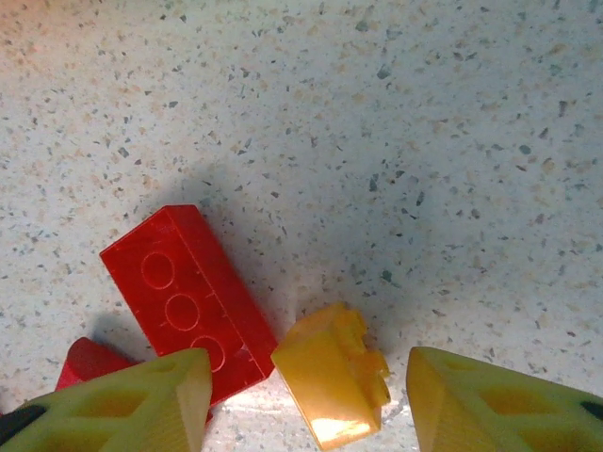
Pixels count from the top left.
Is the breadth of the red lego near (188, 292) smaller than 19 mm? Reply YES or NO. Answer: NO.
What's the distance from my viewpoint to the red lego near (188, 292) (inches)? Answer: 4.7
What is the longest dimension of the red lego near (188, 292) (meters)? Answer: 0.064
